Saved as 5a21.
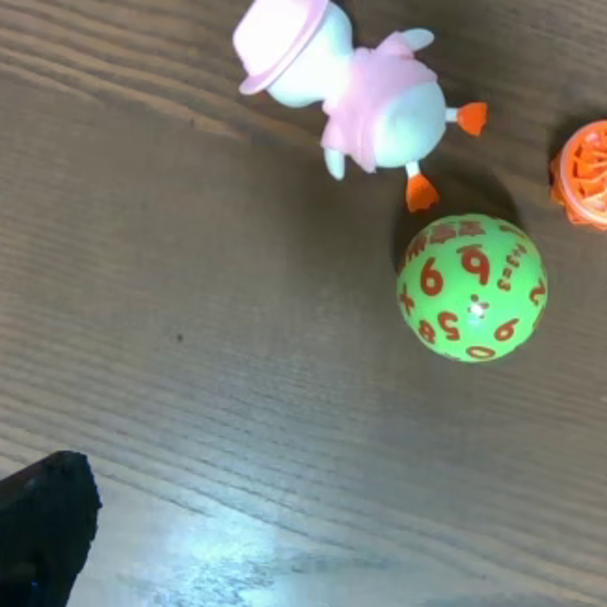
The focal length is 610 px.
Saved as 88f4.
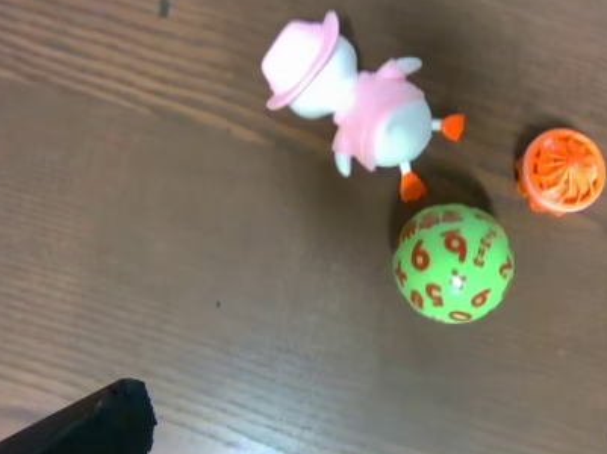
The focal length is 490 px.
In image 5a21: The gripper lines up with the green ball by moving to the right.
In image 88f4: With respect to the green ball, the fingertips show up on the left side of the frame.
